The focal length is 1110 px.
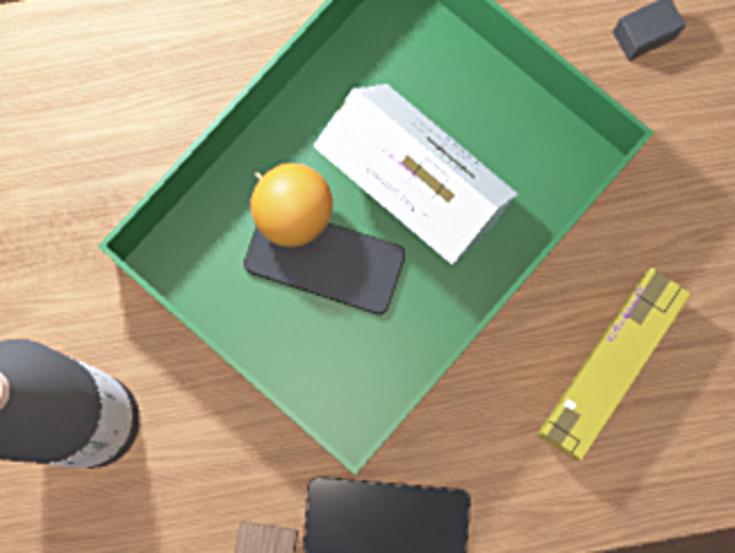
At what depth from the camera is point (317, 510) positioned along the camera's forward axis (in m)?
0.987

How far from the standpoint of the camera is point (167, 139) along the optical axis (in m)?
1.061

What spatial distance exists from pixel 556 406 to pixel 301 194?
0.300 metres

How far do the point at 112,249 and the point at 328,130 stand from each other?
0.720 feet

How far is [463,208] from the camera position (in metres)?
0.947

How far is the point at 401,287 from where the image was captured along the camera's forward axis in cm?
103.3

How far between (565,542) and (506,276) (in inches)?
9.84

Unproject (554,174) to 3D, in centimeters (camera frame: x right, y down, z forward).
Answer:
(17.6, -9.6, 105.5)

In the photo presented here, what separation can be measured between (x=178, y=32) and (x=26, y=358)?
0.437 metres

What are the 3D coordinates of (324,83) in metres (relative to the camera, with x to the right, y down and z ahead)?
(-0.042, -0.184, 1.070)

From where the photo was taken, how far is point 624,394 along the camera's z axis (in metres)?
0.983

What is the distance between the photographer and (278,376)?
1.016m

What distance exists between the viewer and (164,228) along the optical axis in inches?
41.00

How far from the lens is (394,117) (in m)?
0.965
